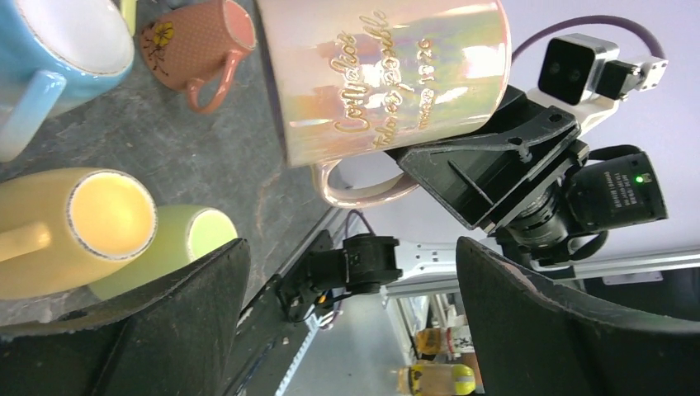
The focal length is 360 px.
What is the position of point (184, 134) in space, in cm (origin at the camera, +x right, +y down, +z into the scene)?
(-19.7, -7.4, 40.8)

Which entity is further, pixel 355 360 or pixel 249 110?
pixel 355 360

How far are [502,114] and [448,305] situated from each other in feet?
4.606

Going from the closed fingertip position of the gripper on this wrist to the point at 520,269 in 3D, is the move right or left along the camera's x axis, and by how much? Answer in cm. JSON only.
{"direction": "right", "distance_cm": 5.1}

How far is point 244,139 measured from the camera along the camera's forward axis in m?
0.511

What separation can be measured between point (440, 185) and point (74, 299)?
28.9 cm

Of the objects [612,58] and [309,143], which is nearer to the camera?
[309,143]

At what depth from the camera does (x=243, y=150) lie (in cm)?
50.1

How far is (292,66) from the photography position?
140mm

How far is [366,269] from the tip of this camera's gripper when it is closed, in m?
0.375

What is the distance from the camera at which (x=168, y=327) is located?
8.5 cm

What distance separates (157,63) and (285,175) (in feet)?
0.852

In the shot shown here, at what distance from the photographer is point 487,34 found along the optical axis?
156mm

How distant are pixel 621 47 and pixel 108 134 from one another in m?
0.778

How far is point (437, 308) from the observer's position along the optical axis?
4.578ft

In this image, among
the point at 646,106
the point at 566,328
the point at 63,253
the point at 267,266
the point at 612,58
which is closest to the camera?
the point at 566,328

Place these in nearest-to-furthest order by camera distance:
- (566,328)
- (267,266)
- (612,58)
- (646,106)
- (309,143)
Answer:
(566,328)
(309,143)
(612,58)
(267,266)
(646,106)

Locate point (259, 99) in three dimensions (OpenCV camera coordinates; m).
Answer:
(-0.153, -0.158, 0.566)

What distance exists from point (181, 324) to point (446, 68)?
0.458ft

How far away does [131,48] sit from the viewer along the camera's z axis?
0.262 meters

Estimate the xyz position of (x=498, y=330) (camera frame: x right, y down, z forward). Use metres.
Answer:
(0.042, 0.039, 0.105)

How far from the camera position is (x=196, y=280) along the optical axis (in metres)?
0.099

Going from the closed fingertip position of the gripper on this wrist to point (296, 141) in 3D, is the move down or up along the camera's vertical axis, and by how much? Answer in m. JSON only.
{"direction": "up", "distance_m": 0.044}

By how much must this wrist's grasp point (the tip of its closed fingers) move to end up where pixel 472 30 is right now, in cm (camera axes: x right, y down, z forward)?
(5.3, -9.2, 0.5)

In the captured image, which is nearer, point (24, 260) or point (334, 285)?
point (24, 260)

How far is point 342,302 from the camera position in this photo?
2.227 feet

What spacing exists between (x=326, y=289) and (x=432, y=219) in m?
0.365
